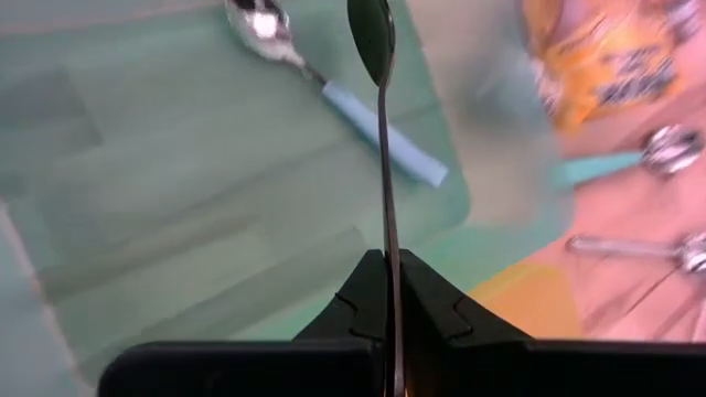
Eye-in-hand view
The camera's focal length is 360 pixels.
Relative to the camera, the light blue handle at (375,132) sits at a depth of 21.4 centimeters.
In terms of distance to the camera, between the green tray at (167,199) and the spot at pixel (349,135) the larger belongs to the spot at pixel (349,135).
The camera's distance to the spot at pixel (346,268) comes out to 20.9 centimeters.
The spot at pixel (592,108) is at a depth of 23.8 centimeters.
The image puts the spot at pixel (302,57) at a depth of 20.3 centimeters.
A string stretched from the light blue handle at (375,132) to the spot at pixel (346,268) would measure 8.2 centimeters.
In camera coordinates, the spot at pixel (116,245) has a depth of 16.6 centimeters.
